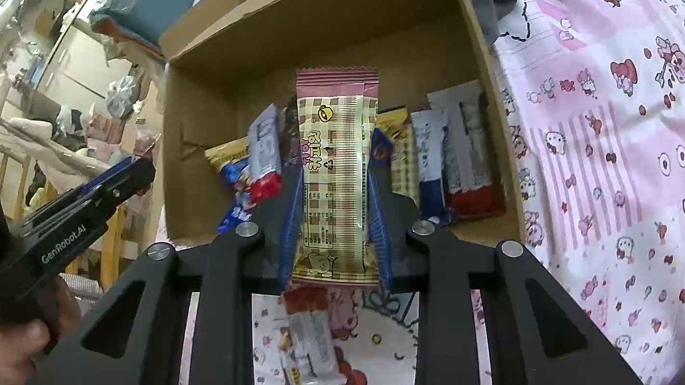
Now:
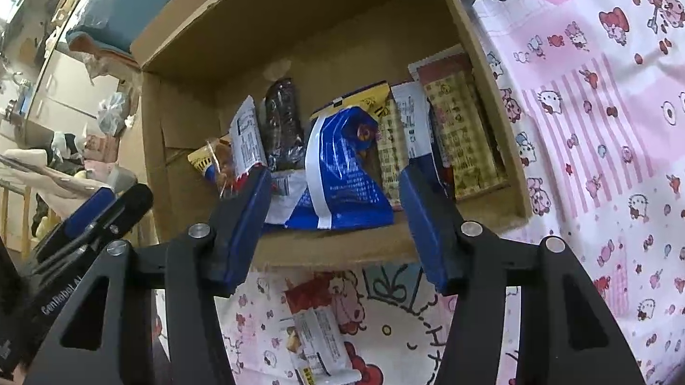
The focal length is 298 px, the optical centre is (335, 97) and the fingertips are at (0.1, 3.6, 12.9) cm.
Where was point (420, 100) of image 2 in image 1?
[436, 128]
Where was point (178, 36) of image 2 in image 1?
[209, 38]
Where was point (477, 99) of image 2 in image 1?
[488, 132]
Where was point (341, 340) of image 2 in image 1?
[332, 344]
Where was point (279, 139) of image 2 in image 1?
[296, 149]
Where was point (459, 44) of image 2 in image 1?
[478, 79]
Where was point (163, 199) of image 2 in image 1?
[176, 193]
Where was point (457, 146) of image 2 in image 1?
[465, 175]
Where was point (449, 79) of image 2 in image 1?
[464, 111]
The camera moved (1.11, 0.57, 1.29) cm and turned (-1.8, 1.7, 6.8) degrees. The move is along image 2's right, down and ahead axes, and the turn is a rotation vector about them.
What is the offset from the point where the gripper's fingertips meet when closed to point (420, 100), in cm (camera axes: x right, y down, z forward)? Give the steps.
Match in image 1: (436, 128)
Lens distortion: small
Corrected for the turn = (436, 128) rotated by (1.8, -1.7, -6.8) degrees = (428, 107)
Shift in x = 428 - 420 = 8 px, too small to triangulate
Depth by eye ≈ 20.0 cm
Right of the camera ≈ 5.9 cm
Down from the camera ≈ 0.2 cm
From the fingertips = (right, down, depth) - fingertips = (5.9, 0.2, 20.0) - (0.1, 3.6, 12.9) = (5.8, -3.4, 7.1) cm
Would the fingertips close on that exact spot? no
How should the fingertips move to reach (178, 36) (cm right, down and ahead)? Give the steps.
Match in image 1: (209, 38)
Lens distortion: too large to triangulate
Depth by eye ≈ 22.4 cm
Right of the camera ≈ -13.3 cm
Down from the camera ≈ -5.2 cm
From the fingertips = (right, down, depth) - fingertips = (-13.3, -5.2, 22.4) - (0.1, 3.6, 12.9) = (-13.4, -8.8, 9.5) cm
Would the fingertips close on that exact spot? no
